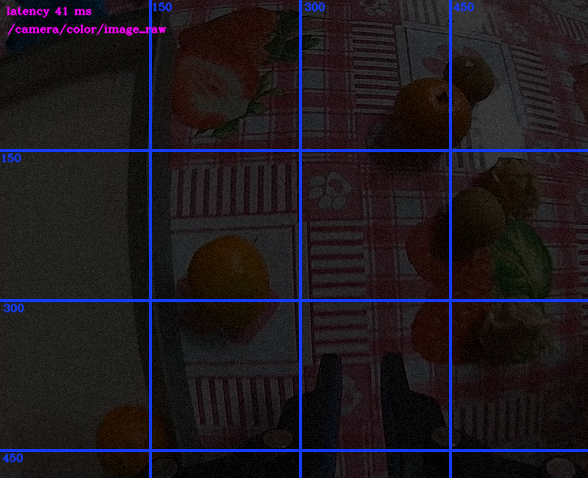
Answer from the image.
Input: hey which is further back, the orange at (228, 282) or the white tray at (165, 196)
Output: The white tray
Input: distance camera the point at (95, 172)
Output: 0.18 meters
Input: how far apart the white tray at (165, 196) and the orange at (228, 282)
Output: 0.06 meters
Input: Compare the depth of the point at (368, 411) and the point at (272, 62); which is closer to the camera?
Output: The point at (368, 411)
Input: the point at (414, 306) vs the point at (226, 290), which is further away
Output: The point at (414, 306)
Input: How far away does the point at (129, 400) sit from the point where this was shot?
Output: 0.16 meters
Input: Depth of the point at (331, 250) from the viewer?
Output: 0.17 meters
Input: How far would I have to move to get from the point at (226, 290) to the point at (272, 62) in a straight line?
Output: 0.13 meters
